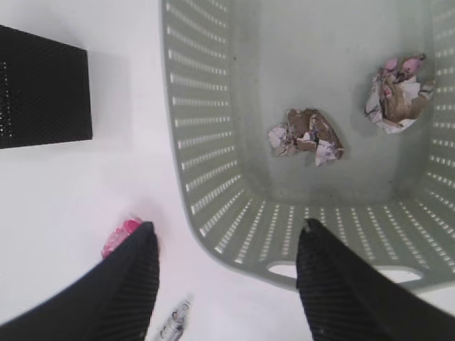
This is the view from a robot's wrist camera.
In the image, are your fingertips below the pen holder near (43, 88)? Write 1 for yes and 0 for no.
1

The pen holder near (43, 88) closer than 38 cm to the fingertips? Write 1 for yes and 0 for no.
1

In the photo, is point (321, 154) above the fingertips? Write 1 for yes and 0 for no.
1

